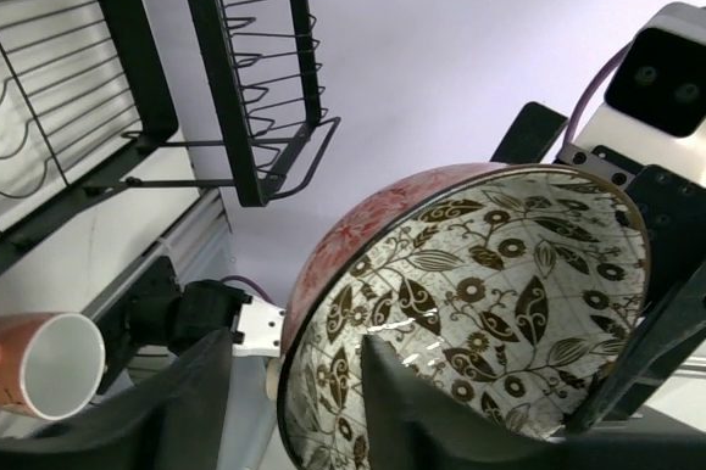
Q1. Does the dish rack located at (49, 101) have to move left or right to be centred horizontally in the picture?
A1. right

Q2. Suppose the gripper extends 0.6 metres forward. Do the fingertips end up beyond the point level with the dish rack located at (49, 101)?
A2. yes

